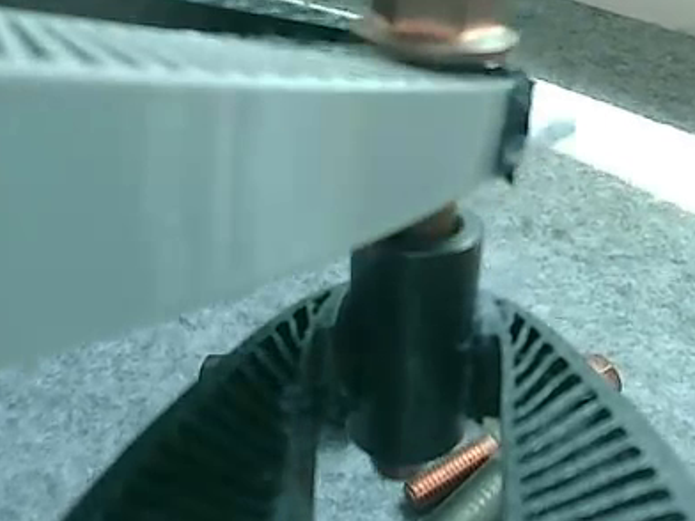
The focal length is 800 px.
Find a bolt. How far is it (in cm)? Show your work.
Position in the image: (437, 13)
Edges: (372, 4), (502, 21)
Size in pixels = √((502 − 372)² + (21 − 4)²) = 131 px
True size ≈ 1.6 cm
Distance = focal length × true size / size in pixels = 800 × 1.6 / 131 = 9.8 cm
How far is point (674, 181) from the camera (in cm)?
36.3
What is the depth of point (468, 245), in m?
0.11
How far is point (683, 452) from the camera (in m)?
0.25
